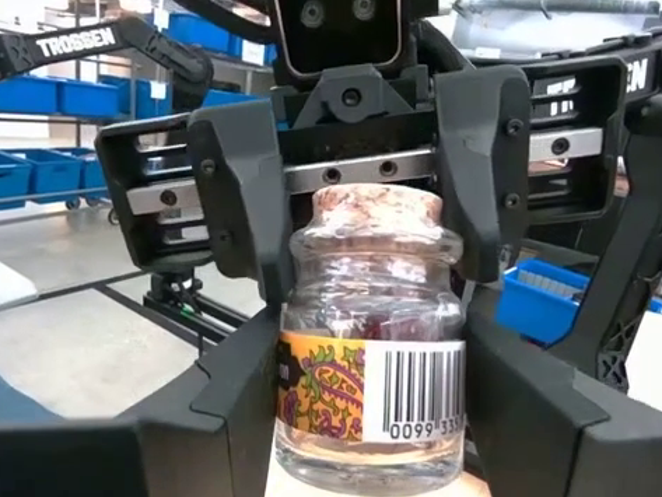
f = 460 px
Q: What distance separates the spot at (326, 74) from the camera (cm)? Tell me briefly.
A: Looking through the camera, the spot at (326, 74) is about 16.6 cm away.
Q: what is distance of the spot at (554, 476) to the camera
(Unit: cm) Tell me briefly.
A: Relative to the camera, the spot at (554, 476) sits at a depth of 6.4 cm.
Q: How far off is the spot at (49, 191) from whoever took this picture (cm)? Tell me briefly.
A: In camera coordinates, the spot at (49, 191) has a depth of 300.2 cm.
